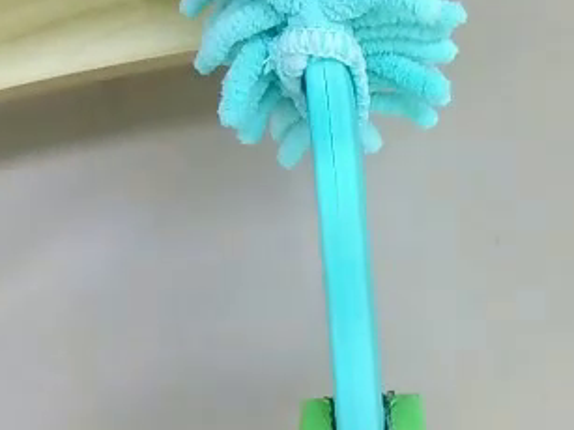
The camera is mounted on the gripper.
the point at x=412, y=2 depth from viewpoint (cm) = 14
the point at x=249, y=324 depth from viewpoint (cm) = 42
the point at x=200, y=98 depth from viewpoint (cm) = 43
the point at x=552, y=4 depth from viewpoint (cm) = 49
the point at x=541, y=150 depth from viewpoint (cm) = 47
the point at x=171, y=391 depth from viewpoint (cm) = 40
